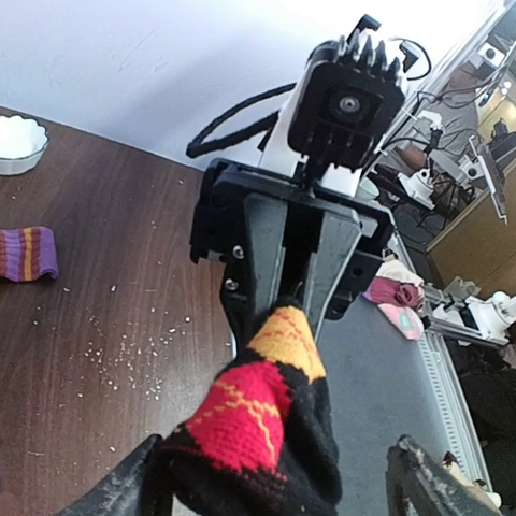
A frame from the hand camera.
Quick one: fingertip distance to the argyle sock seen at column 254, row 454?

About 0.9 in from the argyle sock seen at column 254, row 454.

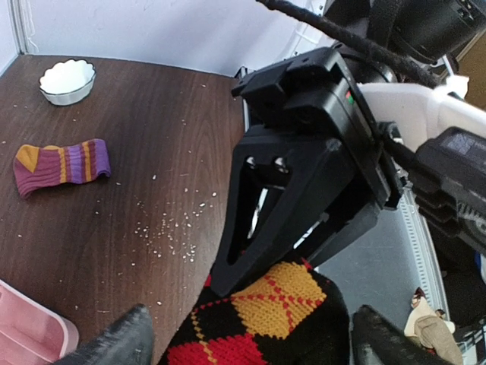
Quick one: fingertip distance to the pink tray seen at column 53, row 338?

About 14.4 in from the pink tray seen at column 53, row 338.

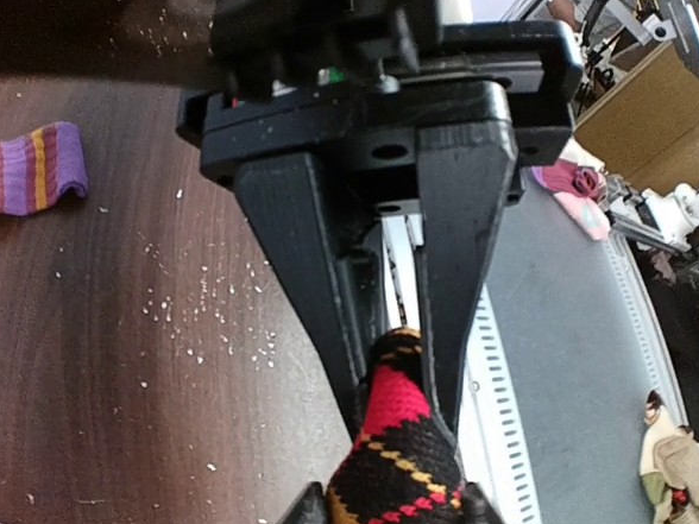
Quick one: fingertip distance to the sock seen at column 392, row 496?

About 1.0 in from the sock seen at column 392, row 496.

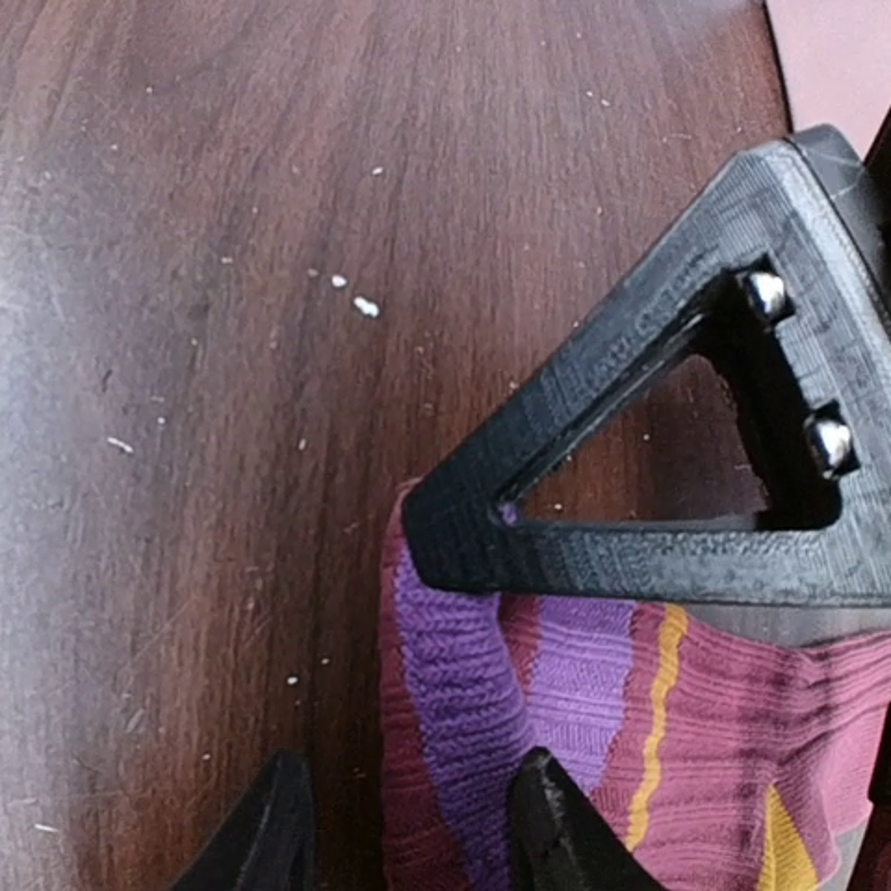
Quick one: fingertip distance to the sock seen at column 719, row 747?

About 3.4 in from the sock seen at column 719, row 747.

